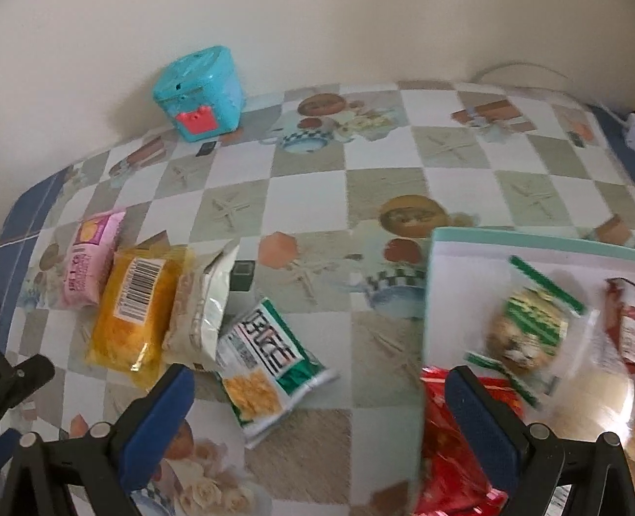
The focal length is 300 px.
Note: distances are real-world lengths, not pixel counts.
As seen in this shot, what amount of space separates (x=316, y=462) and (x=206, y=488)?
0.078 meters

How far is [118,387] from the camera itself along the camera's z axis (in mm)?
187

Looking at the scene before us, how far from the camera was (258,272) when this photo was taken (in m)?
0.215

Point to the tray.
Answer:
[432, 276]

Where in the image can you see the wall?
(311, 7)

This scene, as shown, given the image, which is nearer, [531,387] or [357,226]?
[531,387]

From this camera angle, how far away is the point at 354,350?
0.178 m

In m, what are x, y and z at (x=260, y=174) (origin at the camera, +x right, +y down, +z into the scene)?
(-0.052, -0.077, 0.265)

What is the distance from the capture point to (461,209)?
21.4 cm

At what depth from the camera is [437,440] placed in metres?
0.117

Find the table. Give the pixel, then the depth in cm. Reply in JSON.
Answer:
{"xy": [410, 168], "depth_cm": 24.2}

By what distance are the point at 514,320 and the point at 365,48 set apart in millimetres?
315

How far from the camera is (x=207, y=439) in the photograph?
0.530 ft

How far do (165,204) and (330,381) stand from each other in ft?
0.752

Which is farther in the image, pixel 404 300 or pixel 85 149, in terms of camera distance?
pixel 85 149

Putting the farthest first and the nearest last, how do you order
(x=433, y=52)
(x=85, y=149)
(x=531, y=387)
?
(x=85, y=149) > (x=433, y=52) > (x=531, y=387)

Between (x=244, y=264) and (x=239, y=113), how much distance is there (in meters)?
0.197

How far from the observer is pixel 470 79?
29.9 cm

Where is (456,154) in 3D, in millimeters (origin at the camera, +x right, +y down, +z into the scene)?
(126, -96, 243)

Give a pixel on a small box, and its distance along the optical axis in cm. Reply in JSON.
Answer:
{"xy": [199, 92], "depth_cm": 24.8}

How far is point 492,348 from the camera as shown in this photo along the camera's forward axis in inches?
5.98
